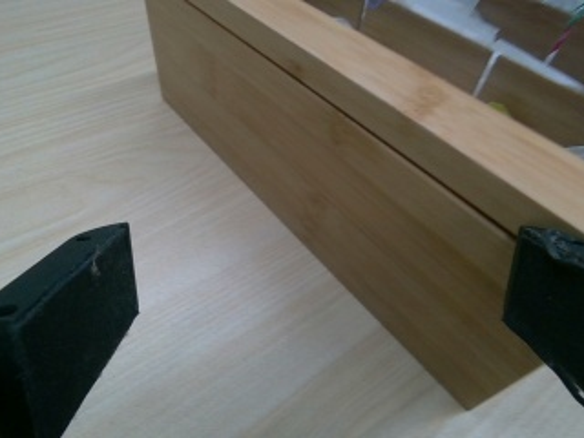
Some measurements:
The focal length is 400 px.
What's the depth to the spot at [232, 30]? The spot at [232, 30] sits 0.154 m from the camera.
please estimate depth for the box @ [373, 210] The camera sees the box @ [373, 210] at a depth of 0.134 m.
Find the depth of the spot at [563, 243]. From the lens, the spot at [563, 243] is about 0.075 m away.
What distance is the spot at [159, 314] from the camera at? The range from the camera to the spot at [159, 314] is 0.156 m.
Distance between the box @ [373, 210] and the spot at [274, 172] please The direct distance between the box @ [373, 210] and the spot at [274, 172] works out to 0.057 m.
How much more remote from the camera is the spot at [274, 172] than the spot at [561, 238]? In this image, the spot at [274, 172] is behind the spot at [561, 238] by roughly 0.099 m.
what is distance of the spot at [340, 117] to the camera The spot at [340, 117] appears at a camera distance of 0.127 m.
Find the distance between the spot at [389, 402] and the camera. From where the picture was taken, the spot at [389, 402] is about 0.142 m away.
